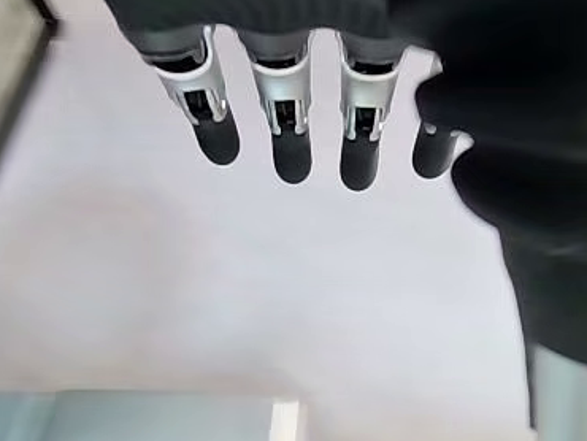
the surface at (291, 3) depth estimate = 7.9 cm
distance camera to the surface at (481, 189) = 7.0 cm
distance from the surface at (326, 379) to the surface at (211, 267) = 28.0 cm
